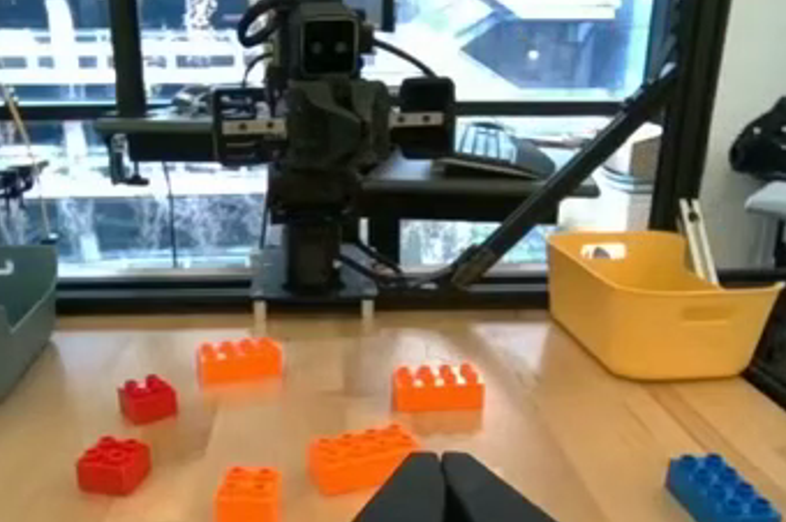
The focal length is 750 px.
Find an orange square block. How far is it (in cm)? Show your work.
Position in the image: (246, 359)
Endpoints: (197, 364), (279, 357)
Span in pixels = sqrt((279 - 197)**2 + (364 - 357)**2) = 82 px
Actual span ~ 6.6 cm
Depth = focal length * actual span / span in pixels = 750 * 6.6 / 82 = 60.4 cm
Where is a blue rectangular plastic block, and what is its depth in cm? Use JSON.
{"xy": [733, 511], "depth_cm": 39.6}
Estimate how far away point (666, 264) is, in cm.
75.2
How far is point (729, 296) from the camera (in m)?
0.571
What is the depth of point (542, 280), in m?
0.814
